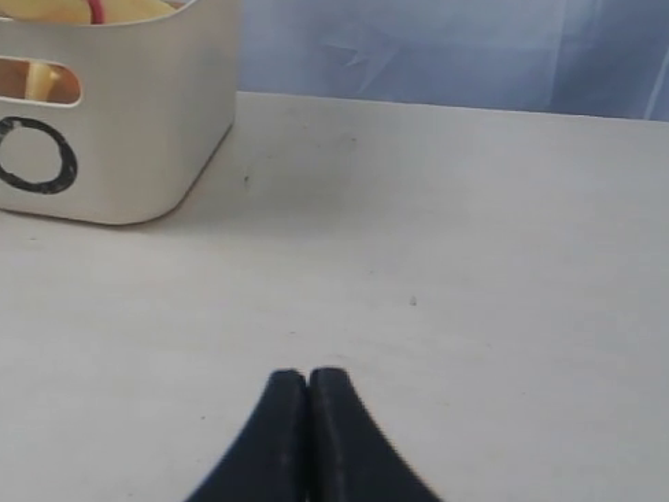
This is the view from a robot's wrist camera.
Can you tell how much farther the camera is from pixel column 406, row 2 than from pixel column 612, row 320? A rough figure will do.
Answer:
about 314 mm
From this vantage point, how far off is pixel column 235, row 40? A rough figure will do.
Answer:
about 556 mm
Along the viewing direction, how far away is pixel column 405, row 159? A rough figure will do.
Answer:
about 582 mm
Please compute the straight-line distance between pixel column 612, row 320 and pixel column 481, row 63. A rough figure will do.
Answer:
about 424 mm
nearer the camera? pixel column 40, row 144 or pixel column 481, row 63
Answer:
pixel column 40, row 144
